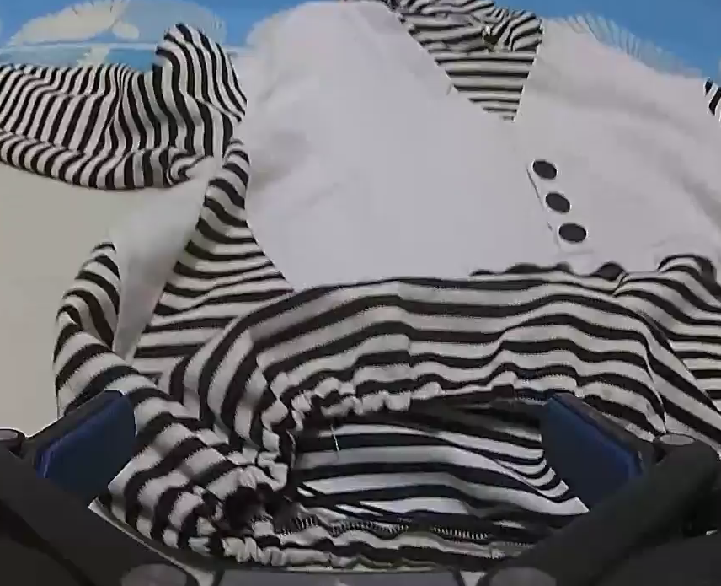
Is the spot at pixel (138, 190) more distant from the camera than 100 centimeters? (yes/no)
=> No
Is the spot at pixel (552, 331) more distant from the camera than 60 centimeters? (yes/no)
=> No
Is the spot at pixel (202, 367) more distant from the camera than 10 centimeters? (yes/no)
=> Yes
